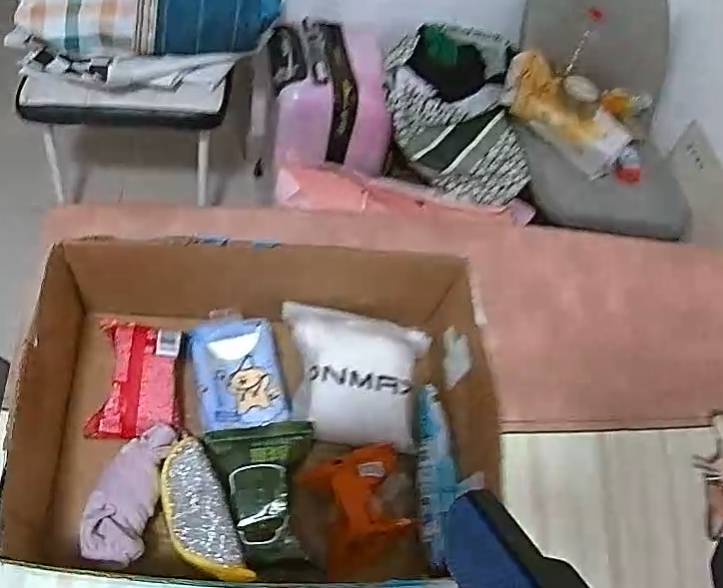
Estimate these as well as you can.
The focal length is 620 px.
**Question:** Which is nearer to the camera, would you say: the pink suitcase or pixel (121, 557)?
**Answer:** pixel (121, 557)

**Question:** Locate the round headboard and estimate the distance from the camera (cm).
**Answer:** no round headboard in this image

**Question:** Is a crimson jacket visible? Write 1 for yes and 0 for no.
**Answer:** 0

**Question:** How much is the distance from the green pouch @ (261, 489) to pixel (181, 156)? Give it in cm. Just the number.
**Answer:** 126.7

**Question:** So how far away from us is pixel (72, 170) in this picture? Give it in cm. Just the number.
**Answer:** 140.4

